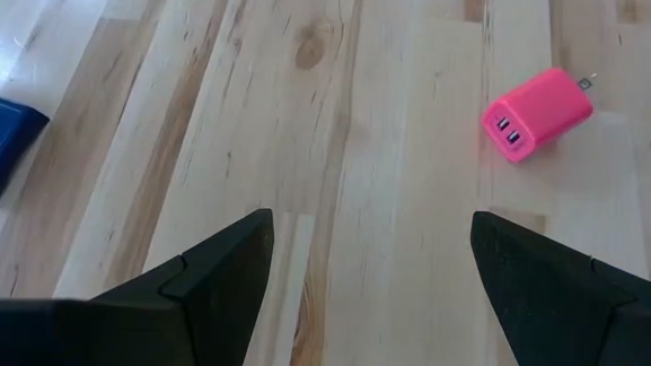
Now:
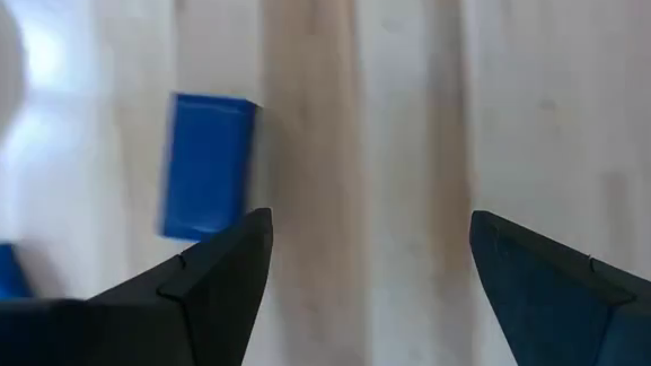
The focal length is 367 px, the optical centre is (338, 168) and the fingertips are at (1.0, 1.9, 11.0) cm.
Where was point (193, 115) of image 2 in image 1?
out of view
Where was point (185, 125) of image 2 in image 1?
out of view
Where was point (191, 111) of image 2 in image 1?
out of view
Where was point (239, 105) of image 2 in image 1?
[23, 109]
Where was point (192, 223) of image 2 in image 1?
out of view
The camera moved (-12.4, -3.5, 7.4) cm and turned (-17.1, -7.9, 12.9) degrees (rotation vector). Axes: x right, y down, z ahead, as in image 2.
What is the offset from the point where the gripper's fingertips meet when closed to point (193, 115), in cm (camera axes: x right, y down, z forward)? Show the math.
Same point in image 1: out of view, so can't triangulate
Estimated depth: about 14.9 cm
Right of the camera = (x - centre x) * depth / focal length = (193 - 338) * 14.9 / 367 = -5.9 cm
Down from the camera = (y - centre y) * depth / focal length = (115 - 168) * 14.9 / 367 = -2.2 cm
From the fingertips = (right, down, depth) - fingertips = (-5.9, -2.2, 14.9) - (1.0, 1.9, 11.0) = (-6.9, -4.1, 3.9) cm
Between the fingers? no
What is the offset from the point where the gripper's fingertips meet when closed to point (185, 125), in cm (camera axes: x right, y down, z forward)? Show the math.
Same point in image 1: out of view, so can't triangulate
Estimated depth: about 14.9 cm
Right of the camera = (x - centre x) * depth / focal length = (185 - 338) * 14.9 / 367 = -6.2 cm
Down from the camera = (y - centre y) * depth / focal length = (125 - 168) * 14.9 / 367 = -1.7 cm
From the fingertips = (right, down, depth) - fingertips = (-6.2, -1.7, 14.9) - (1.0, 1.9, 11.0) = (-7.2, -3.6, 3.9) cm
Between the fingers? no
